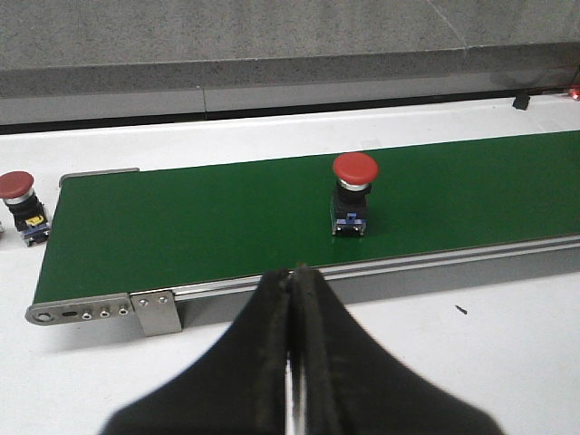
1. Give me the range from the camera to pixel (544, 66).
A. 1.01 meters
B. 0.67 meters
B
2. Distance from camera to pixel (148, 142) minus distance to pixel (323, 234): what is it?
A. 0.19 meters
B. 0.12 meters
A
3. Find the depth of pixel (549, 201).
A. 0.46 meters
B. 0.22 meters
A
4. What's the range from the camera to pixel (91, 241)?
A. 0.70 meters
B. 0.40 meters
B
